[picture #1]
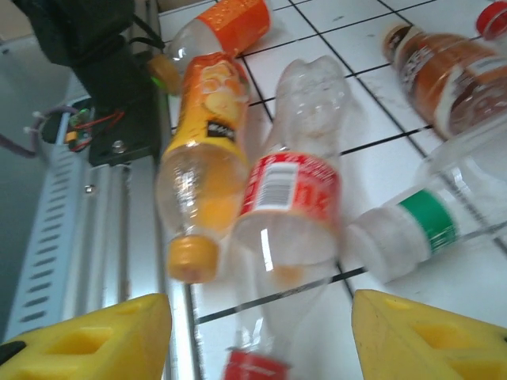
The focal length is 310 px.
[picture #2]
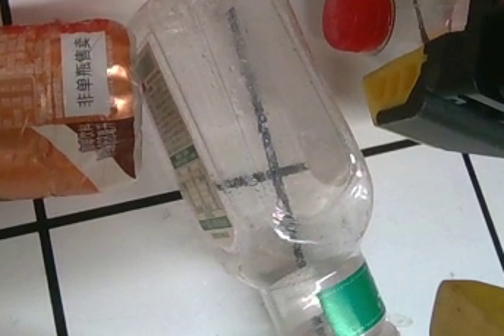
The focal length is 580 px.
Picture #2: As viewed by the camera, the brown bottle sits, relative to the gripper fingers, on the left.
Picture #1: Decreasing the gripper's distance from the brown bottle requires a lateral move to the right.
